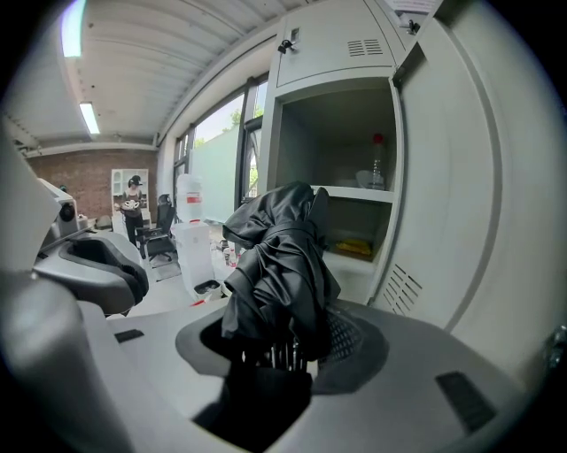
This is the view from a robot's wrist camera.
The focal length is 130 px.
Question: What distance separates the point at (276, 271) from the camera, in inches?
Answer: About 3.7 inches.

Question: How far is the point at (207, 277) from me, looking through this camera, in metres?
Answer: Somewhere near 1.300 metres.

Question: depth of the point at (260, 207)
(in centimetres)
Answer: Approximately 13.6 centimetres.

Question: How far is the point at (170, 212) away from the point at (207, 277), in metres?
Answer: That's roughly 1.080 metres.

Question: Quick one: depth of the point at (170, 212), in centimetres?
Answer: Somewhere near 153.0 centimetres.

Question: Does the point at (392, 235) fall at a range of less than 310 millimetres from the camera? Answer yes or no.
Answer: yes

